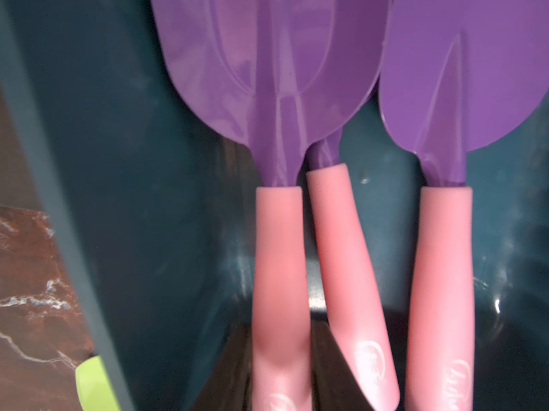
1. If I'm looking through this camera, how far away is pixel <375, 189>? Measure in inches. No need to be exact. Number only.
4
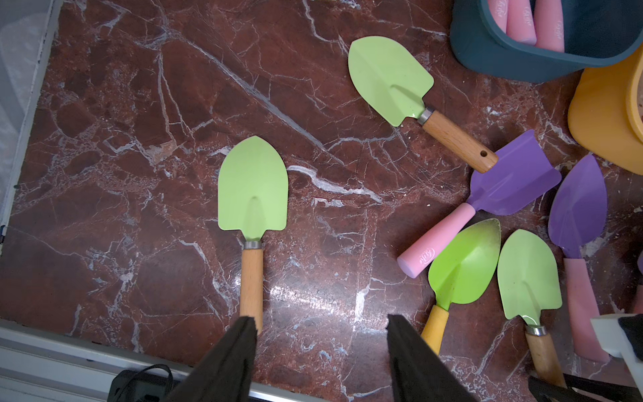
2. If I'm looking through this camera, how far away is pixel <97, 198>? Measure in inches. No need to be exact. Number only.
10
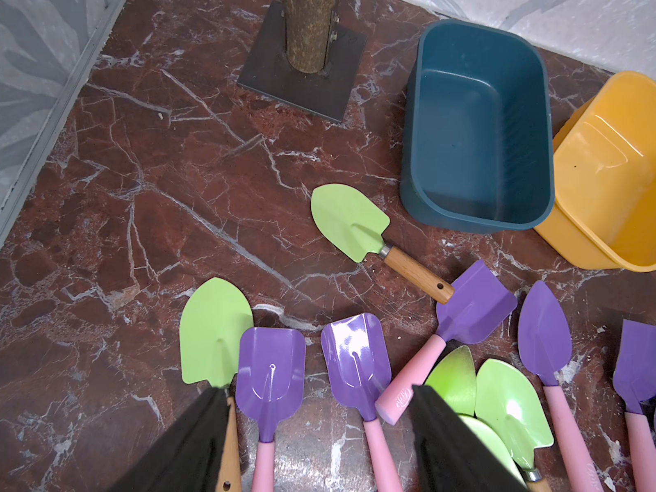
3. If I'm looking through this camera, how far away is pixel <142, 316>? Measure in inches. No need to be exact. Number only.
11
